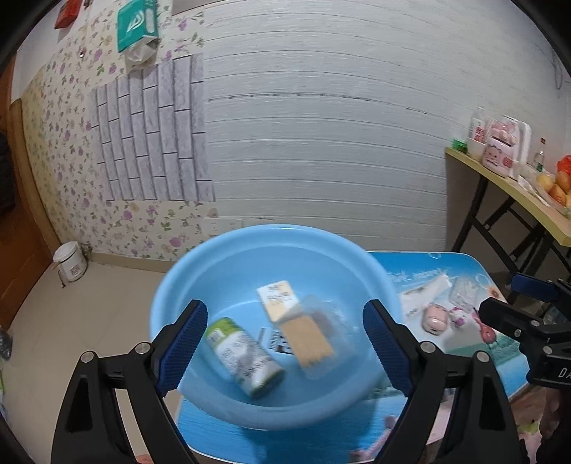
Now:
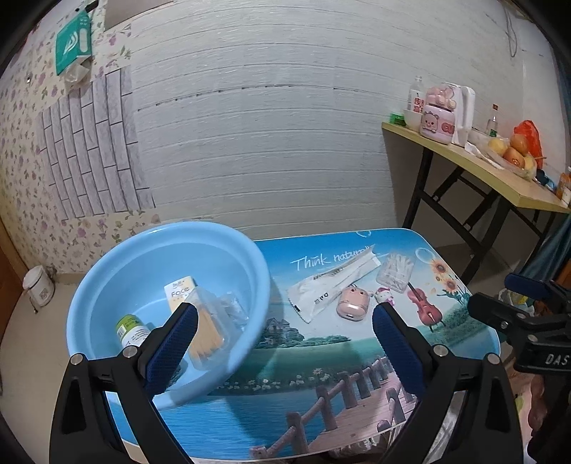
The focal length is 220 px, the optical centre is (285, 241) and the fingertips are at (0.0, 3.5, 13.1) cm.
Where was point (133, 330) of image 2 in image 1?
[233, 336]
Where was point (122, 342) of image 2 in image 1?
[217, 348]
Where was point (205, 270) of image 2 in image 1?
[303, 276]
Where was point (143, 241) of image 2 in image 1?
[237, 239]
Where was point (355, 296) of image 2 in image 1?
[439, 313]
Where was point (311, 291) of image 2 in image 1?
[403, 305]
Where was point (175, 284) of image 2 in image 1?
[270, 288]
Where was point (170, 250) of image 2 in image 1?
[268, 252]
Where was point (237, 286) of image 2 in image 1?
[340, 296]
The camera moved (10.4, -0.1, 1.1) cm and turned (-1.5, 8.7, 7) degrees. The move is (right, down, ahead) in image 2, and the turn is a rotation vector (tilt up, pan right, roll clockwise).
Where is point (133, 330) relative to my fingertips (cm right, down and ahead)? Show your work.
Same point in image 1: (233, 336)
Lens distortion: too large to triangulate
Depth by eye ≈ 19.8 cm
Right of the camera ≈ -17.9 cm
Down from the camera ≈ 10.5 cm
Offset = (right, down, depth) - fingertips = (-17.9, 10.5, 19.8) - (0.0, 3.5, 13.1) = (-17.9, 7.0, 6.7) cm
Between the fingers? no
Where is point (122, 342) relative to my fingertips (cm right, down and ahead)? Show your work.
Same point in image 1: (217, 348)
Lens distortion: too large to triangulate
Depth by eye ≈ 18.8 cm
Right of the camera ≈ -19.5 cm
Down from the camera ≈ 12.1 cm
Offset = (right, down, depth) - fingertips = (-19.5, 12.1, 18.8) - (0.0, 3.5, 13.1) = (-19.5, 8.6, 5.7) cm
Between the fingers? no
